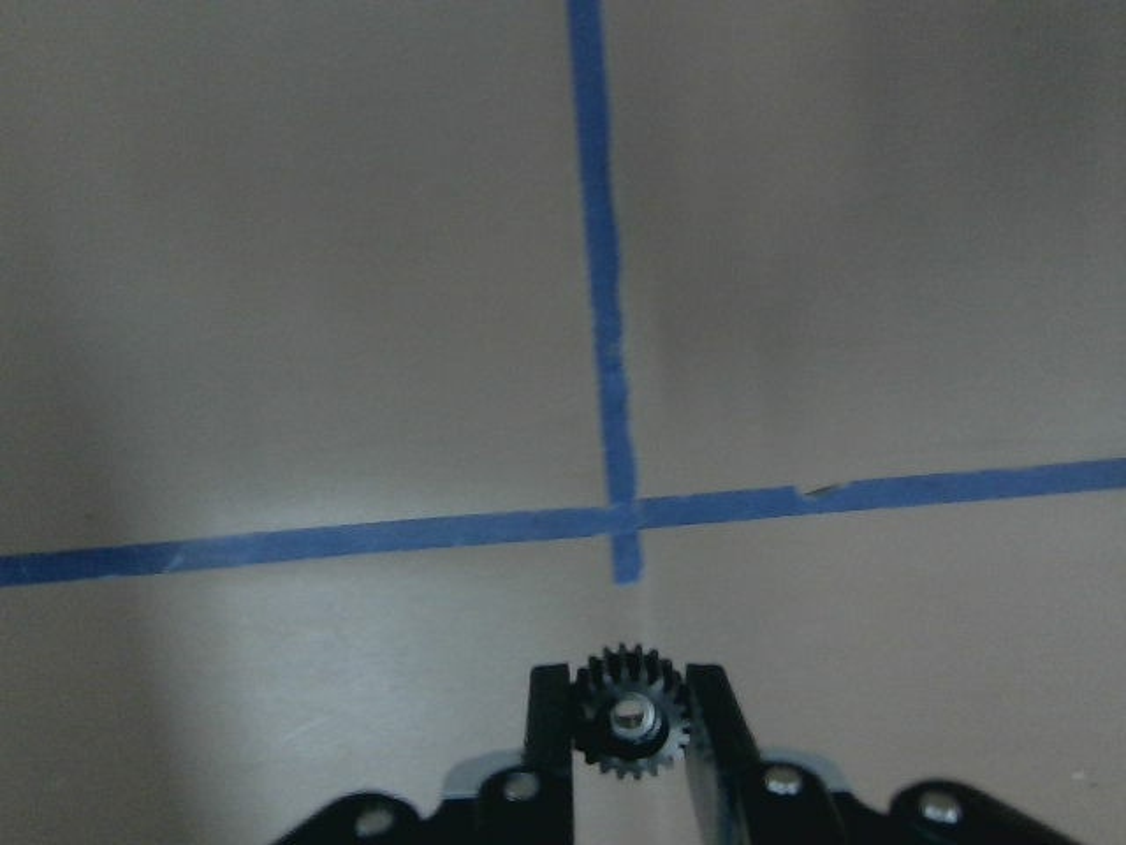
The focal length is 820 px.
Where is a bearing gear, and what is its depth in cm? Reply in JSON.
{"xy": [630, 696], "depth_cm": 14.5}
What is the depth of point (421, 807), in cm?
10.5
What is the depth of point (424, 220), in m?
0.239
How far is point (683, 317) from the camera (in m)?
0.247
